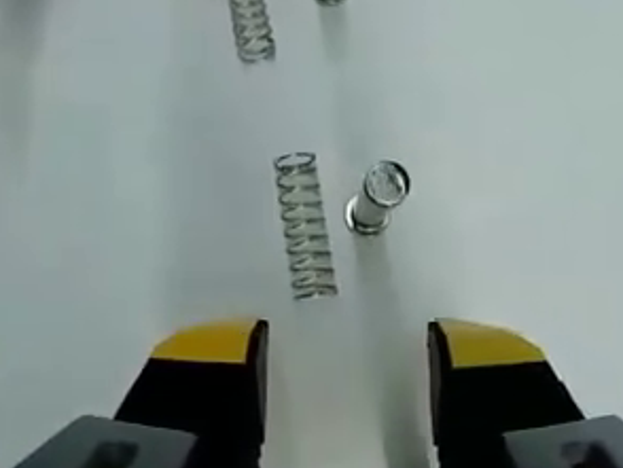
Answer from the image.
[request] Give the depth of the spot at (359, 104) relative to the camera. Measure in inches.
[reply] Around 7.0 in.
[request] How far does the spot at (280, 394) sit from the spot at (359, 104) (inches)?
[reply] They're about 4.7 in apart.
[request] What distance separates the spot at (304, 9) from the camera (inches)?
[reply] The depth is 7.3 in.
